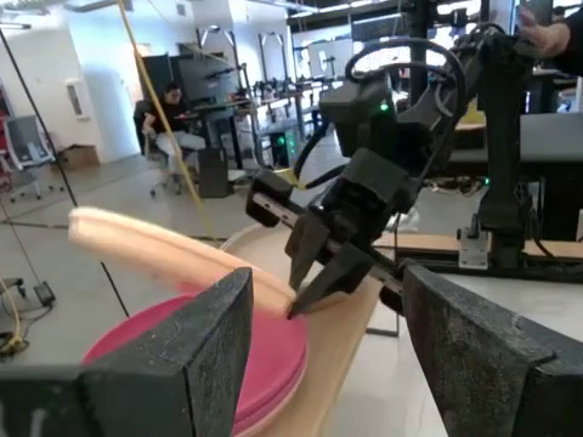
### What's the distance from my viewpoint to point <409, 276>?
Point <409, 276> sits about 0.10 meters away.

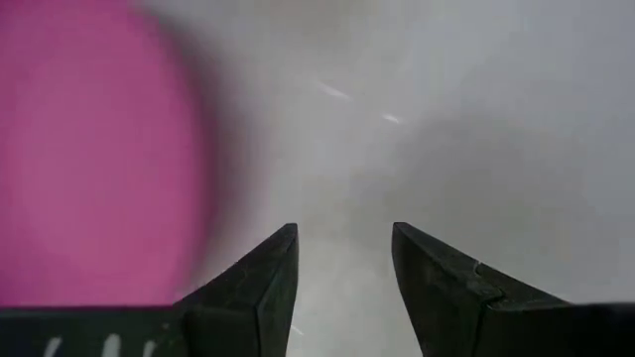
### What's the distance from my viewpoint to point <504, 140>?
Point <504, 140> sits about 0.13 meters away.

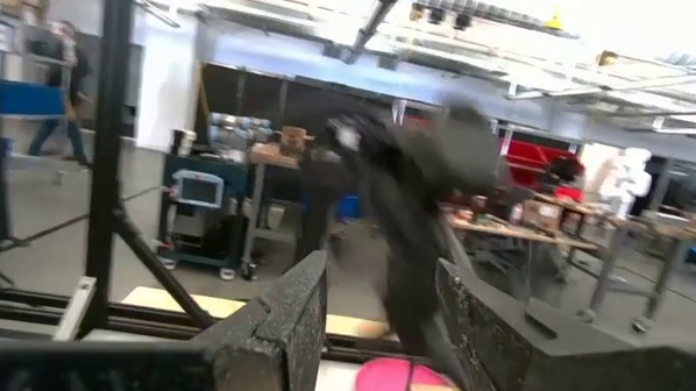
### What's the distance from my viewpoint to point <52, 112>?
Point <52, 112> sits about 3.65 meters away.

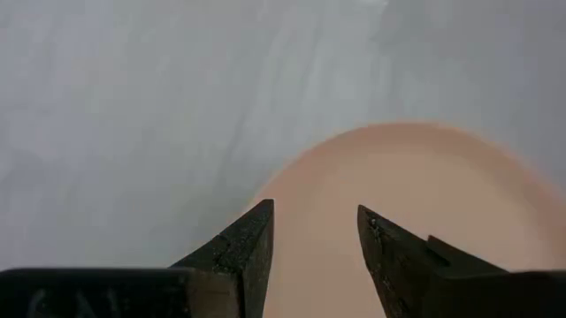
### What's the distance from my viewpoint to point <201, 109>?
Point <201, 109> sits about 0.18 meters away.

